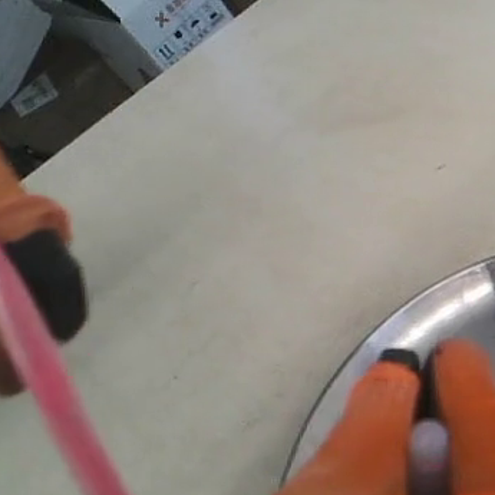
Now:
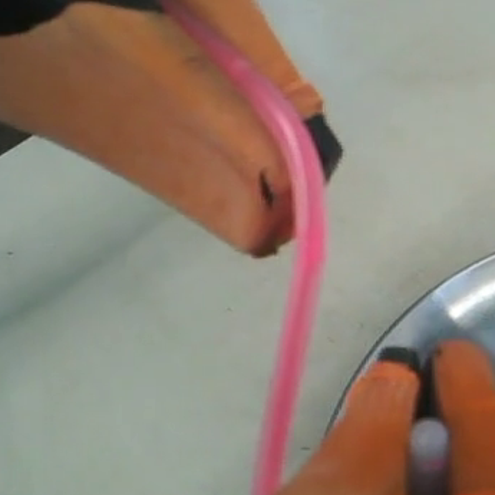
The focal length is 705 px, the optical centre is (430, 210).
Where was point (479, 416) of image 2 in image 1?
on the gripper
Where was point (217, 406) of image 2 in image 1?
[169, 478]
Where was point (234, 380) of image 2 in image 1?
[185, 449]
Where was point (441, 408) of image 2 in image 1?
on the gripper
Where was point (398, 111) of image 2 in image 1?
[328, 156]
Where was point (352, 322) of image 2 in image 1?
[298, 373]
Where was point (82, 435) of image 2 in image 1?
out of view
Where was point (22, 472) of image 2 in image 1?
out of view
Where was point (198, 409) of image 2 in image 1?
[150, 484]
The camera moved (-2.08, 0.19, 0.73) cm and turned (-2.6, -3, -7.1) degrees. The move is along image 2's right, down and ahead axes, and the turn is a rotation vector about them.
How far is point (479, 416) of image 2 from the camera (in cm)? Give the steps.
Match in image 1: it moves with the camera, so can't triangulate
Depth by eye ~ 9.1 cm
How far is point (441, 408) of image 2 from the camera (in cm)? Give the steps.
Match in image 1: it moves with the camera, so can't triangulate
Depth by eye ~ 9.4 cm
